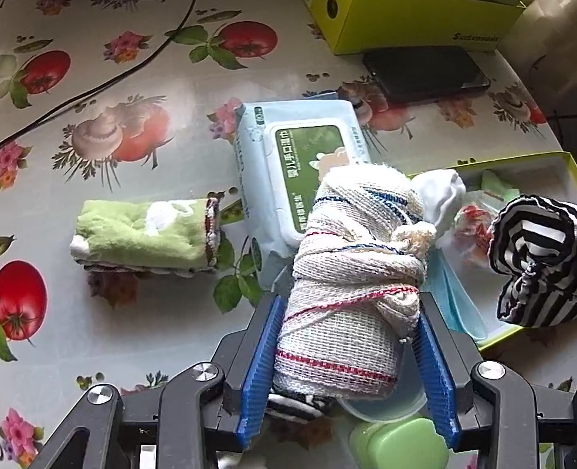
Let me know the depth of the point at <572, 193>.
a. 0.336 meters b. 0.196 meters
a
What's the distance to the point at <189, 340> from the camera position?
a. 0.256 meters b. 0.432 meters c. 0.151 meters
a
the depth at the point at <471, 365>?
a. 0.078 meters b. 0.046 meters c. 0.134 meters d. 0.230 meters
a
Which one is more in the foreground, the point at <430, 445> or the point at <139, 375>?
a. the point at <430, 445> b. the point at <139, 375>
a
